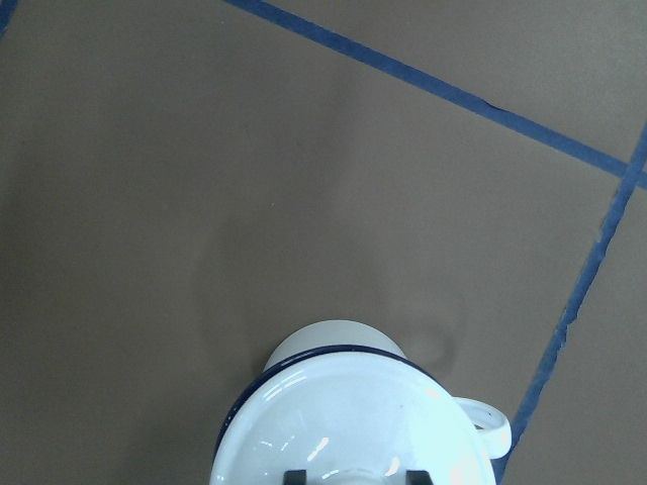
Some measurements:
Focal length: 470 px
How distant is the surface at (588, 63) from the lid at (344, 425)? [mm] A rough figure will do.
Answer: Approximately 268 millimetres
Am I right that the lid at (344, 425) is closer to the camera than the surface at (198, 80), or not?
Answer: Yep
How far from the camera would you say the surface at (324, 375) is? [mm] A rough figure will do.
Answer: Approximately 178 millimetres
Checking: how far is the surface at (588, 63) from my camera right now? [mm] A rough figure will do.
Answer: Approximately 292 millimetres
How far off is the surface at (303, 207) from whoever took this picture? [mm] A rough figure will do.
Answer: Approximately 295 millimetres
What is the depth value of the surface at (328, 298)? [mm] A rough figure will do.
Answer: Approximately 296 millimetres
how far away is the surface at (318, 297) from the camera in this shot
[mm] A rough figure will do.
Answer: Approximately 296 millimetres
